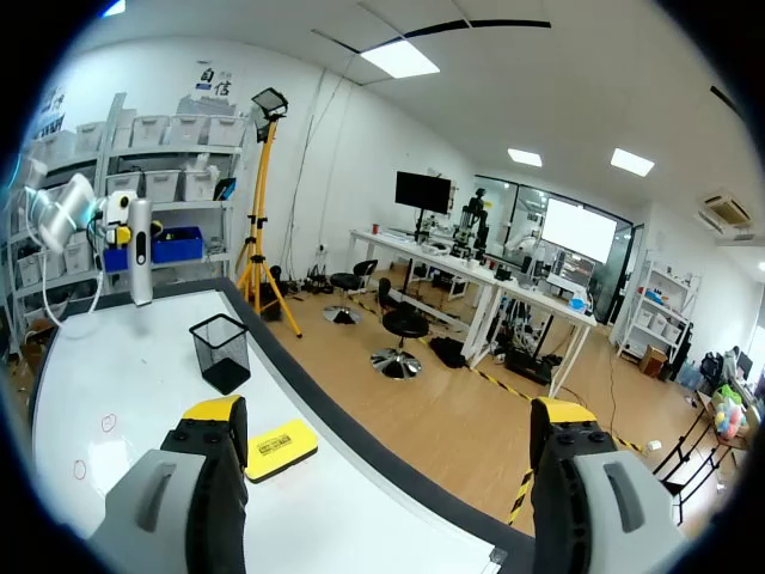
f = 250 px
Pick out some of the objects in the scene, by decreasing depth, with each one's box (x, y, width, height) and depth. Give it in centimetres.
1. black monitor: [396, 171, 55, 43], 234.3 cm
2. black stool: [324, 259, 54, 65], 211.1 cm
3. black stool: [371, 279, 58, 100], 175.7 cm
4. white storage bin: [183, 171, 33, 30], 129.7 cm
5. white storage bin: [208, 116, 37, 31], 124.5 cm
6. black mesh pen holder: [189, 313, 61, 82], 36.4 cm
7. yellow whiteboard eraser: [245, 420, 73, 63], 23.3 cm

